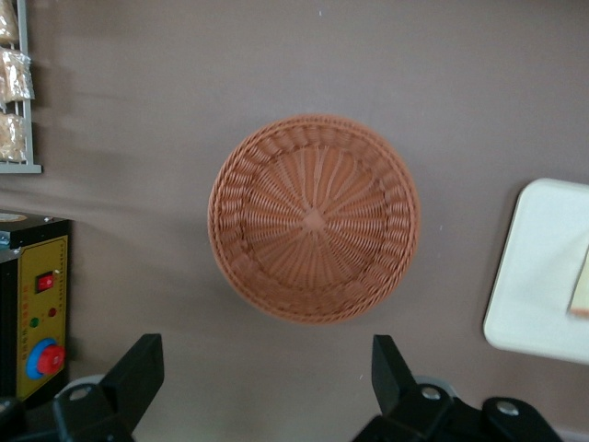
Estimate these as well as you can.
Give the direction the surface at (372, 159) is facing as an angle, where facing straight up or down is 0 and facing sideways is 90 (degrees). 58 deg
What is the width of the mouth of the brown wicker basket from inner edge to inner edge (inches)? 10.8 inches
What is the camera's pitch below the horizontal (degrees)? 81 deg
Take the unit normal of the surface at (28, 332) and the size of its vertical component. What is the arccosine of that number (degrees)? 89 deg
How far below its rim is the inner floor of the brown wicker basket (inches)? 1.8 inches
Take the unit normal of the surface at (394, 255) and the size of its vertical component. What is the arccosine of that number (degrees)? 54 deg
